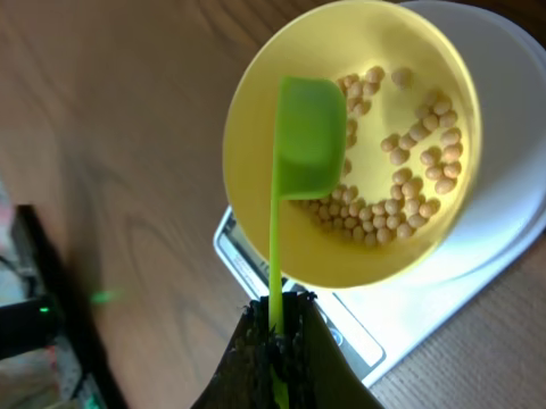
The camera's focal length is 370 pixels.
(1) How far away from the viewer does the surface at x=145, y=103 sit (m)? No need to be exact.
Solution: 0.38 m.
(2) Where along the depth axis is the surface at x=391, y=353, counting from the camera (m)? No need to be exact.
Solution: 0.20 m.
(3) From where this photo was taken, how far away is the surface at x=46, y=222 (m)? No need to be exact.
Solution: 0.54 m.
